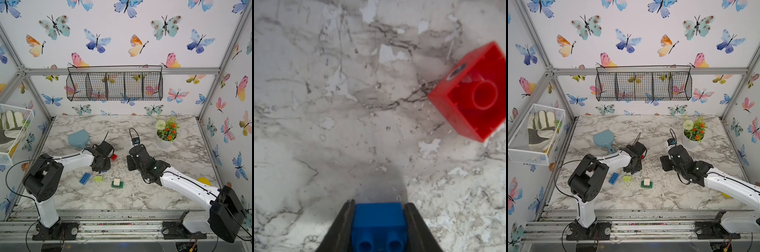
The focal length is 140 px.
The fingertips would come level with the red brick at (478, 92) after a forward move of 1.1 centimetres.
In the photo, the red brick at (478, 92) is found to the right of the gripper.
From the end effector fingertips to the small blue lego brick at (378, 220) it is 1.4 centimetres.
